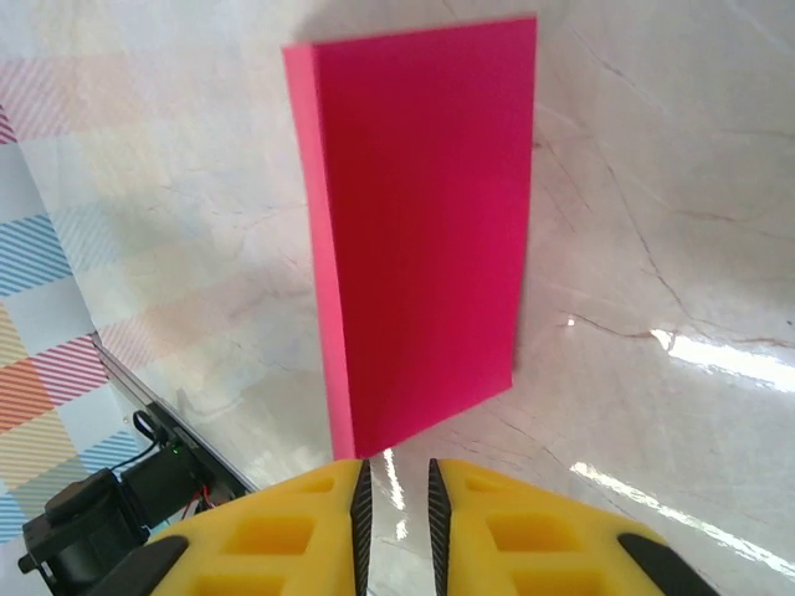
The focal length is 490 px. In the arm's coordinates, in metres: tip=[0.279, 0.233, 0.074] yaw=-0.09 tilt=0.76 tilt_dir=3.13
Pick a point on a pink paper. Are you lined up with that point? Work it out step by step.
Pink paper: pixel (415, 121)
Going straight down, the gripper lands at: (565, 337)
Gap right in the picture ≈ -0.027 m
Gap up in the picture ≈ 0.058 m
Picture right, in the arm's axes = (cos(yaw), sin(yaw)) = (cos(-0.09), sin(-0.09)) = (0.996, -0.090)
Picture up, in the arm's axes = (-sin(yaw), cos(yaw)) = (0.090, 0.996)
Move = gap right × picture right + gap up × picture up = -0.027 × (0.996, -0.090) + 0.058 × (0.090, 0.996) = (-0.022, 0.060) m
Target = tip + move = (0.279, 0.233) + (-0.022, 0.060) = (0.257, 0.293) m
Length of the move = √((-0.022)² + 0.060²) = 0.064 m
Lined up (within 0.02 m)? 0.064 ≥ 0.02, so no
